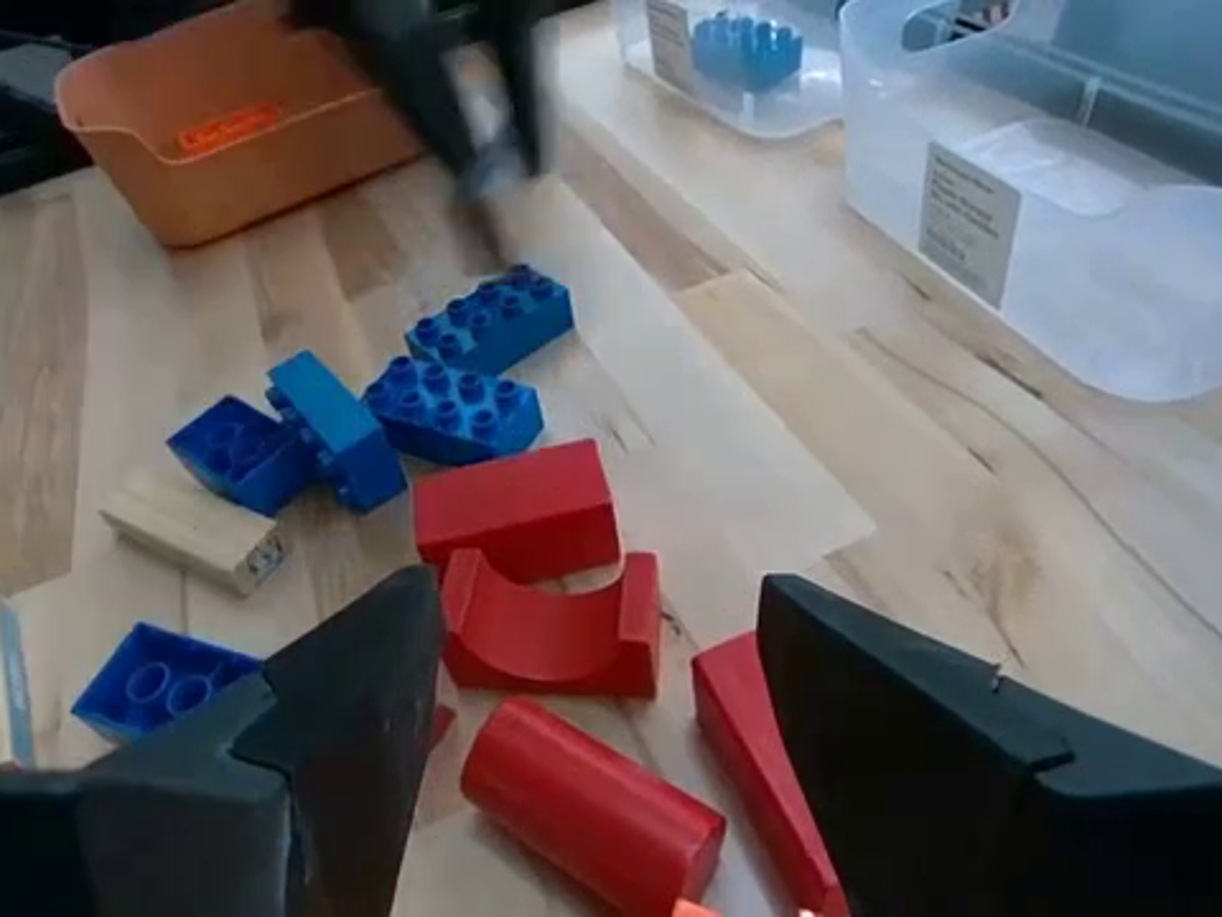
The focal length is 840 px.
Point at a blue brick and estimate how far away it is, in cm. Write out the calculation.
Pixel: (495, 327)
Edge pixels: (472, 294), (514, 362)
Apparent size = sqrt((514 - 472)^2 + (362 - 294)^2) = 80 px
Actual size ≈ 3.4 cm
Distance = focal length * actual size / apparent size = 840 * 3.4 / 80 = 35.7 cm
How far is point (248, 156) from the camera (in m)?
0.443
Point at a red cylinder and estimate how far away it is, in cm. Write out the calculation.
Pixel: (596, 813)
Edge pixels: (560, 864), (624, 757)
Apparent size = sqrt((624 - 560)^2 + (864 - 757)^2) = 125 px
Actual size ≈ 2.8 cm
Distance = focal length * actual size / apparent size = 840 * 2.8 / 125 = 18.8 cm
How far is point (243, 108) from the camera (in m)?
0.549
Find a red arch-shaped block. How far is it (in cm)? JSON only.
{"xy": [533, 640], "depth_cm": 24.0}
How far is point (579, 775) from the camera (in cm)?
19.4
